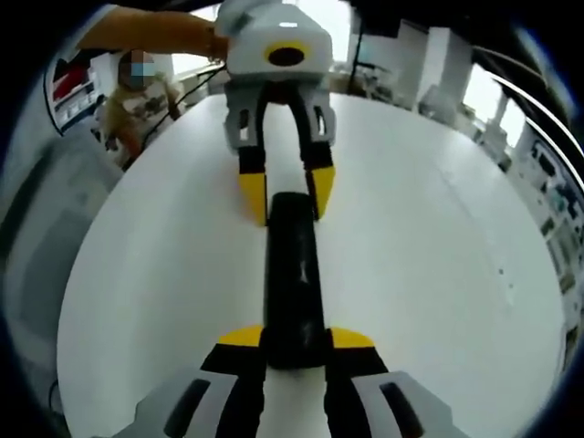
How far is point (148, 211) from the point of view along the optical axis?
185 mm

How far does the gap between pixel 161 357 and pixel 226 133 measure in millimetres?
191

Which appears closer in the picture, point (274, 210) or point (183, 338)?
point (183, 338)

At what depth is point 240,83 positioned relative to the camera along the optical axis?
12.0 cm

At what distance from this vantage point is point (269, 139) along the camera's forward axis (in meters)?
0.284

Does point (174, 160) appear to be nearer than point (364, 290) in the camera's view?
No

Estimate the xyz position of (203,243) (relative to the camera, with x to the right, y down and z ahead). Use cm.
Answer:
(-8.3, 0.9, 16.5)

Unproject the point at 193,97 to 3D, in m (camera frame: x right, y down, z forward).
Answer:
(-1.534, -2.079, 2.113)

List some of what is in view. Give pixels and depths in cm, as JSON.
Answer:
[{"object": "remote", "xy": [294, 265], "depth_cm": 13.0}]

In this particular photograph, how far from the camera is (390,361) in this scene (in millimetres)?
109

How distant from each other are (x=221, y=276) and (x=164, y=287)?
0.056 metres

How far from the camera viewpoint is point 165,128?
0.847m

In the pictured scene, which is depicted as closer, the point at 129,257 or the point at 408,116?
the point at 129,257

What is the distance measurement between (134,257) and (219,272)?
0.340ft

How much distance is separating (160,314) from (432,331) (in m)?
0.233

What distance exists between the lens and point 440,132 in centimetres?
45.2

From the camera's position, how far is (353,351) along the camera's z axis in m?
0.077

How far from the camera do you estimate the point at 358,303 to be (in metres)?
0.139
